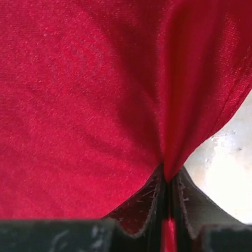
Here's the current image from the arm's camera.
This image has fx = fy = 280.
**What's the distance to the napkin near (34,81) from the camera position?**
120 mm, roughly.

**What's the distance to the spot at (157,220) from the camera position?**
77 mm, roughly.

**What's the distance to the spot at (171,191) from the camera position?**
113 mm, roughly.

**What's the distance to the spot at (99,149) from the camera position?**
140 mm, roughly.

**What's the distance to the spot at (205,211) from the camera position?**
78 mm, roughly.

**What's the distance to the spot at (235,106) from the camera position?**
117 mm, roughly.

